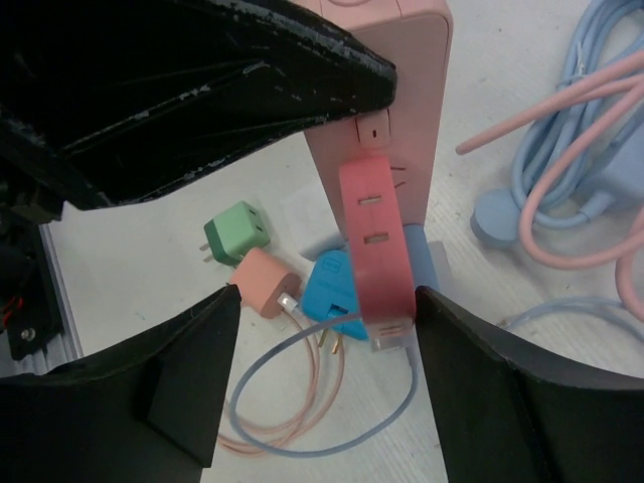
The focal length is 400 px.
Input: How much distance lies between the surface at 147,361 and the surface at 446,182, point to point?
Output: approx. 10.5 in
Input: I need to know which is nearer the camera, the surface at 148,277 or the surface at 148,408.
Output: the surface at 148,408
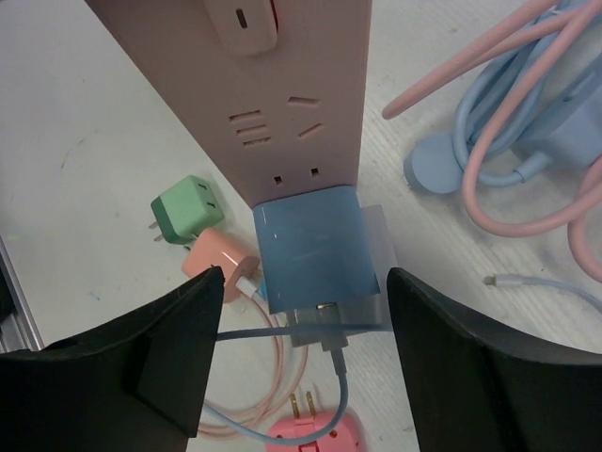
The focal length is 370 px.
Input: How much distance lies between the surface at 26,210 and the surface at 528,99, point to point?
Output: approx. 18.5 in
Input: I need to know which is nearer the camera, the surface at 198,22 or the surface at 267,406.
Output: the surface at 198,22
